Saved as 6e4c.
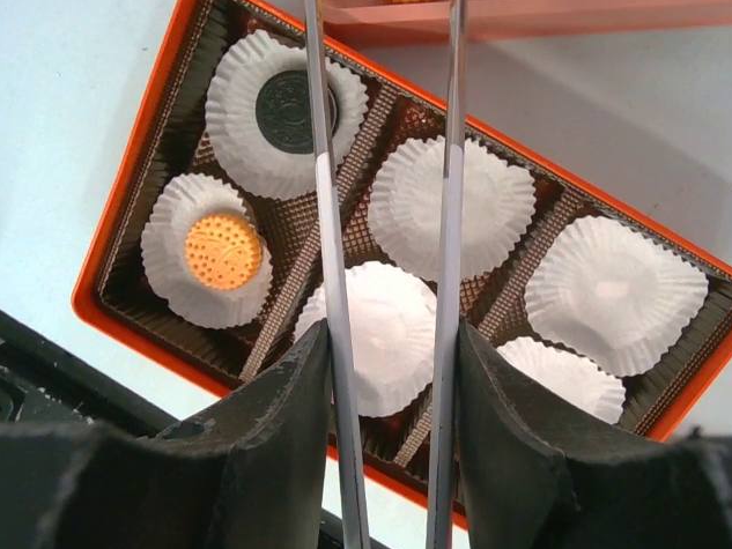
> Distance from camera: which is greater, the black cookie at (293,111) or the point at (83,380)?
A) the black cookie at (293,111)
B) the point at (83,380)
B)
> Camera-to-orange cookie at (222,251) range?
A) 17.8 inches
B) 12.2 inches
B)
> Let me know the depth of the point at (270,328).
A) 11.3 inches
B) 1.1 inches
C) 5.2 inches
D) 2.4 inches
A)
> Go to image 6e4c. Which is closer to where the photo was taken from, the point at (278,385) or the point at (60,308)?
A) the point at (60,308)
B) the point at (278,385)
B)
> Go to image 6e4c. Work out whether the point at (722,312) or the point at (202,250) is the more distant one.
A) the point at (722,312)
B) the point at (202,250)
B)
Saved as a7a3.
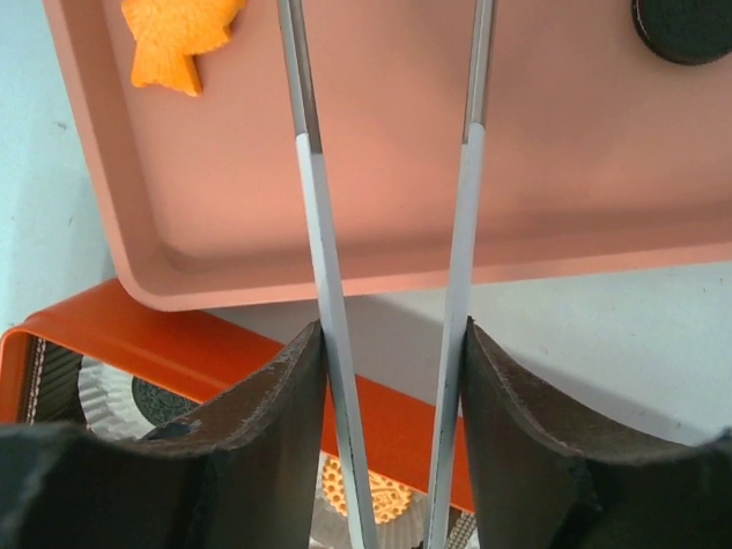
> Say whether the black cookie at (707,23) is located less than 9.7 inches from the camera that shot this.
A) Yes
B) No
A)
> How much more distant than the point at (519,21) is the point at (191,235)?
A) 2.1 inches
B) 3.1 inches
A)
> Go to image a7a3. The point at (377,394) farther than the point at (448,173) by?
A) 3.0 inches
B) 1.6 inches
B)
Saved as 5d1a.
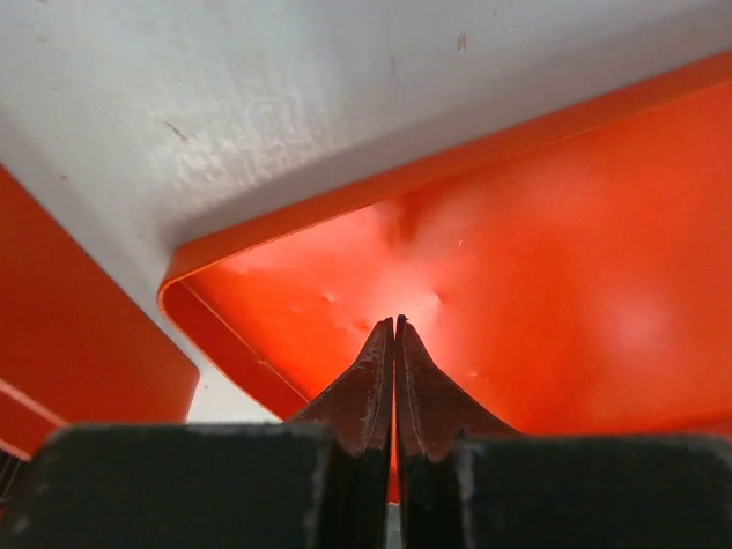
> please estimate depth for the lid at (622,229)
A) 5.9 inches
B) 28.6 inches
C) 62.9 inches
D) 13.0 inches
A)
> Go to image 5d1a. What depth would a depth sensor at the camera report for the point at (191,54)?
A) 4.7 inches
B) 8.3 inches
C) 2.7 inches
A)
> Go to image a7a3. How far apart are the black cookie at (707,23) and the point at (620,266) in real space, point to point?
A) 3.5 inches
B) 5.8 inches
A)
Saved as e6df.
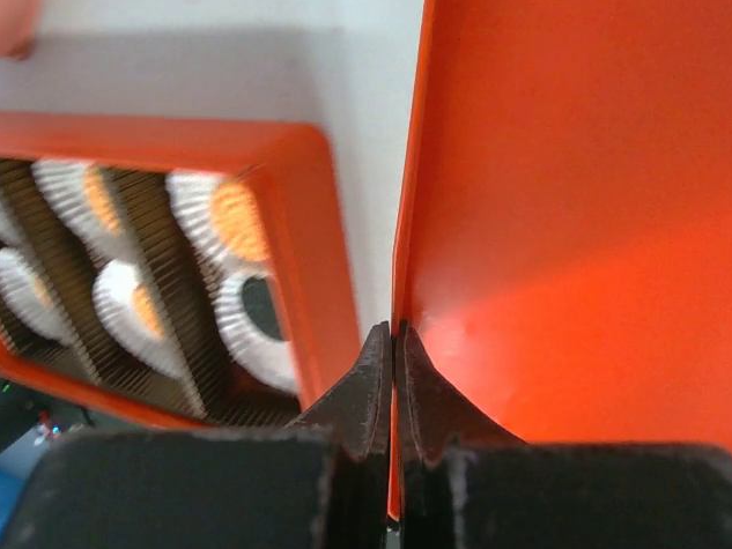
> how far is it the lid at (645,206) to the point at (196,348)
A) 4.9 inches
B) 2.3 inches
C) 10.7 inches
C)
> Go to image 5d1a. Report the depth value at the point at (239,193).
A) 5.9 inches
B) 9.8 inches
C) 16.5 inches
A)
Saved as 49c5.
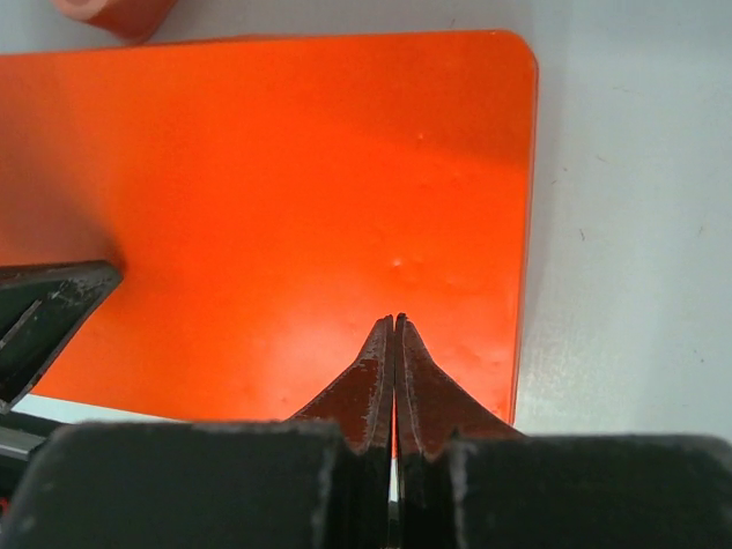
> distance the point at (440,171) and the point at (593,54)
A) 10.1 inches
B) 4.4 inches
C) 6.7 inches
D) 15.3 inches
B)
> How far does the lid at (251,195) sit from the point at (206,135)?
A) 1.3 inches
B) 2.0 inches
A)
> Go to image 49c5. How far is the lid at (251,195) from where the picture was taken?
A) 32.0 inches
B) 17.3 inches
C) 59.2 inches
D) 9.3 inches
D)
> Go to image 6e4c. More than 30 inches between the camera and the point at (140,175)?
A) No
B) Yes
A)
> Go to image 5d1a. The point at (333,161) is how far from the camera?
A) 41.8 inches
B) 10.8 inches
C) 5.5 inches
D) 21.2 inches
C)
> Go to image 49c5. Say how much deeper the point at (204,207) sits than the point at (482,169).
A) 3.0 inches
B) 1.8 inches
B)
